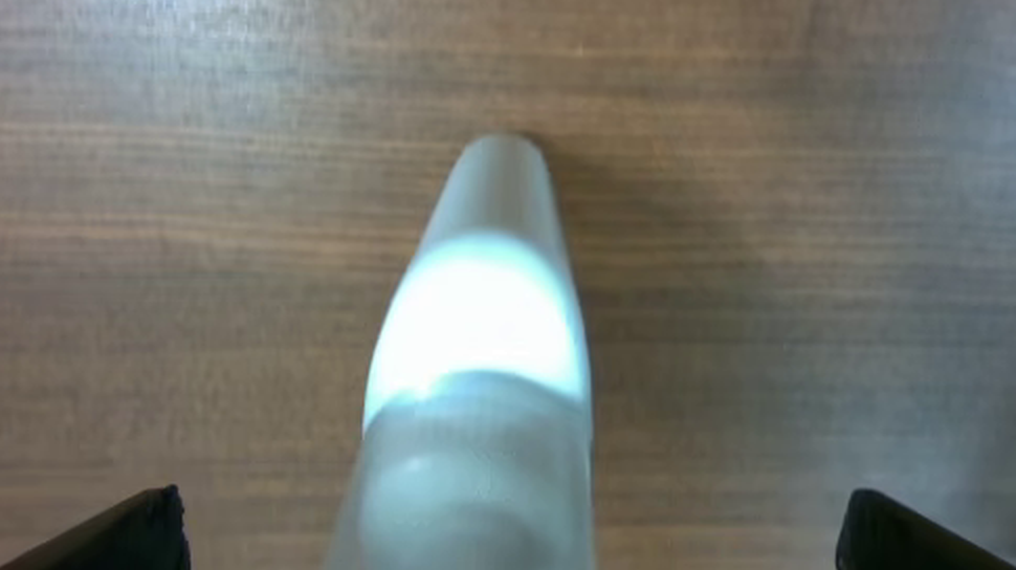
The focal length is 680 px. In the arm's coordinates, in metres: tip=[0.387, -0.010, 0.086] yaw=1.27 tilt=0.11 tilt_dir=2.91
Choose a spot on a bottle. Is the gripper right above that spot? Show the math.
Bottle: pixel (453, 378)
Going straight down, the gripper lands at: (518, 284)
Offset right in the picture ≈ -0.007 m
Offset up in the picture ≈ 0.024 m (as if seen from straight overhead; perspective puts the point's pixel below the landing spot)
Picture right, in the arm's axes = (cos(yaw), sin(yaw)) = (cos(1.27), sin(1.27)) = (0.296, 0.955)
Picture up, in the arm's axes = (-sin(yaw), cos(yaw)) = (-0.955, 0.296)
Move = offset right · picture right + offset up · picture up = -0.007 · (0.296, 0.955) + 0.024 · (-0.955, 0.296) = (-0.025, 0.000) m
Target = tip + move = (0.387, -0.010) + (-0.025, 0.000) = (0.362, -0.010) m
Length of the move = √((-0.025)² + 0.000²) = 0.025 m
Lined up (within 0.02 m)? 0.025 ≥ 0.02, so no
